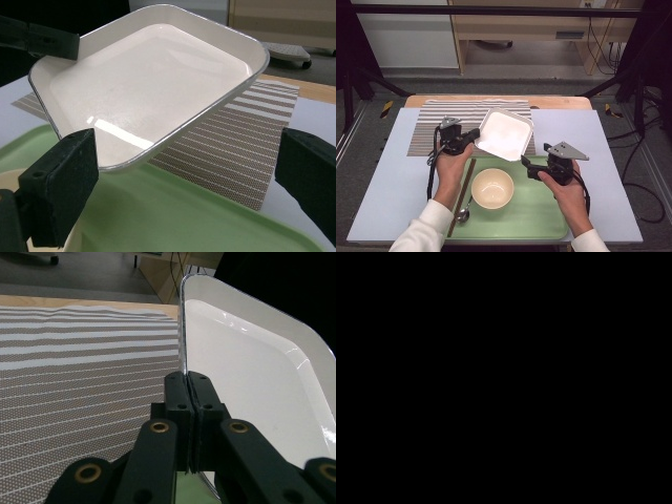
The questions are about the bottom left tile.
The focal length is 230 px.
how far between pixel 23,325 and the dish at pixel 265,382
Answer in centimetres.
Roughly 28.9 centimetres
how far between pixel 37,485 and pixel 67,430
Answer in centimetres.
Roughly 5.2 centimetres
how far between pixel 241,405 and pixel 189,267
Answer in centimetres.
Roughly 170.7 centimetres
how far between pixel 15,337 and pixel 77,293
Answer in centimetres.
Roughly 130.0 centimetres
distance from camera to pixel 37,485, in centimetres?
Roughly 17.6 centimetres
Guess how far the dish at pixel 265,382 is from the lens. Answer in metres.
Roughly 0.174 metres
